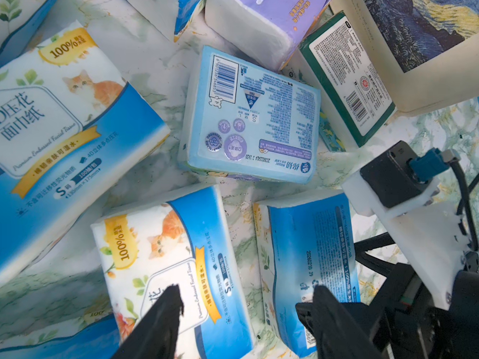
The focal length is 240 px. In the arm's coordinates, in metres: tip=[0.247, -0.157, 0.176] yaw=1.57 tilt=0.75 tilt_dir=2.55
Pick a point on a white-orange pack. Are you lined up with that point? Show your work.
White-orange pack: at (168, 258)
Where the gripper would land if lowered straight down: (182, 251)
Gap right in the image: about -0.009 m
Gap up in the image: about -0.004 m
Image right, in the arm's axes = (cos(yaw), sin(yaw)) = (cos(1.57), sin(1.57)) = (0.001, 1.000)
Image up, in the arm's axes = (-sin(yaw), cos(yaw)) = (-1.000, 0.001)
Move = gap right * image right + gap up * image up = -0.009 * (0.001, 1.000) + (-0.004) * (-1.000, 0.001) = (0.004, -0.009) m
Goal = tip + move = (0.247, -0.157) + (0.004, -0.009) = (0.251, -0.166) m
Length of the move = sqrt(0.004^2 + (-0.009)^2) = 0.010 m
Lined up (within 0.02 m)? 0.010 < 0.02, so yes
